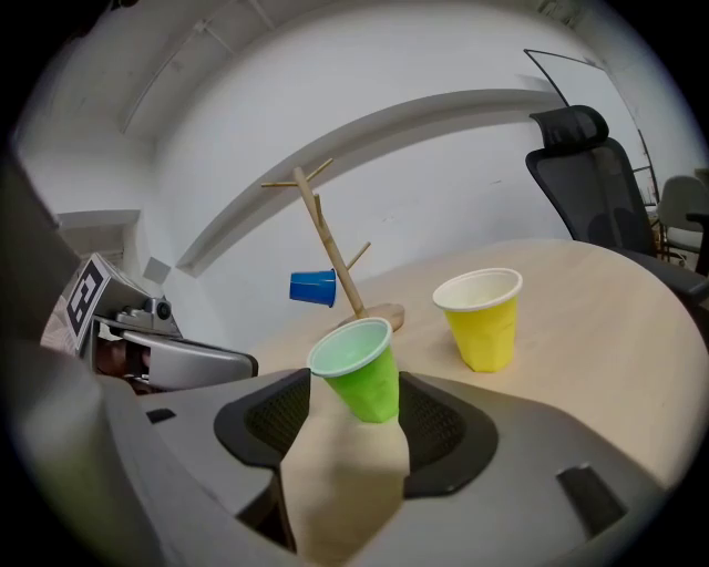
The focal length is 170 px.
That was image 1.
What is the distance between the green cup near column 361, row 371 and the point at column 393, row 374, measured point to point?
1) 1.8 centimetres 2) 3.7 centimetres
2) 3.7 centimetres
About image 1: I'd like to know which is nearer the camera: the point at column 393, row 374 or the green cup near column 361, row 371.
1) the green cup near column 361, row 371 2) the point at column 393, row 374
1) the green cup near column 361, row 371
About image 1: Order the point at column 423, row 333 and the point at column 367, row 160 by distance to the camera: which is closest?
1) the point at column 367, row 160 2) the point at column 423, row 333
2) the point at column 423, row 333
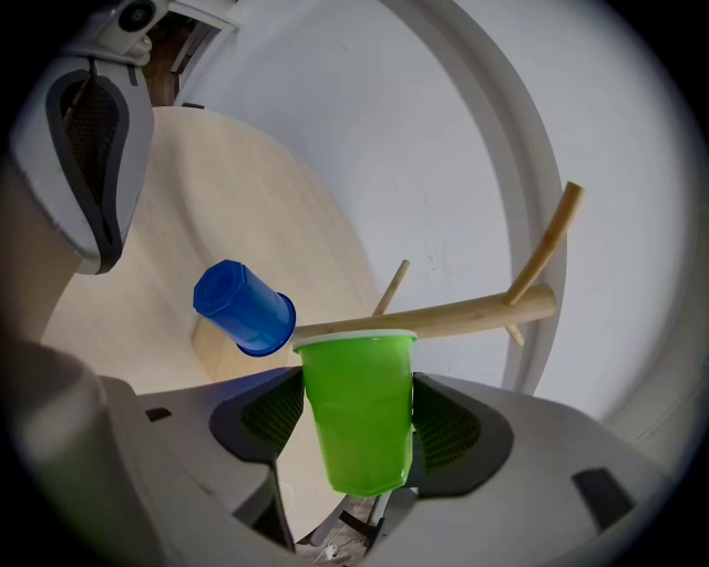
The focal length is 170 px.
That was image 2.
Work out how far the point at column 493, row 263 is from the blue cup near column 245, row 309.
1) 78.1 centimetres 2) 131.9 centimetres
1) 78.1 centimetres
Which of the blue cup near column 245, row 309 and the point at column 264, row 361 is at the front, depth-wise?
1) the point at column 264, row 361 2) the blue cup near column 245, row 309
2) the blue cup near column 245, row 309
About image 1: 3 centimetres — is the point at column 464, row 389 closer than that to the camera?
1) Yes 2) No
2) No
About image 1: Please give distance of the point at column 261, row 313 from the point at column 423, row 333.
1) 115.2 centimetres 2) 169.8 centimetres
1) 115.2 centimetres
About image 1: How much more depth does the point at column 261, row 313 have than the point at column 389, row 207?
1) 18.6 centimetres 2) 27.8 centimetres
2) 27.8 centimetres
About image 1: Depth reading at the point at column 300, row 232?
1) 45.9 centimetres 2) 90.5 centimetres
2) 90.5 centimetres
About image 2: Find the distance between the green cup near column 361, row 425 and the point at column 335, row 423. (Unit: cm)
1.2 centimetres
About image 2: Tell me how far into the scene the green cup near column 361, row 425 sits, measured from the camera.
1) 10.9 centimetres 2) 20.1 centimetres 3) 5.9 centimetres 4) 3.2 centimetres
3) 5.9 centimetres
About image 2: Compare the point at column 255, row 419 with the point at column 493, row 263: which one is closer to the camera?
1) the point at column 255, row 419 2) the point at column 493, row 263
1) the point at column 255, row 419
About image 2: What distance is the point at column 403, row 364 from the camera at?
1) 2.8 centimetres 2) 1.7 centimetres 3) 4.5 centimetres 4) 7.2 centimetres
4) 7.2 centimetres
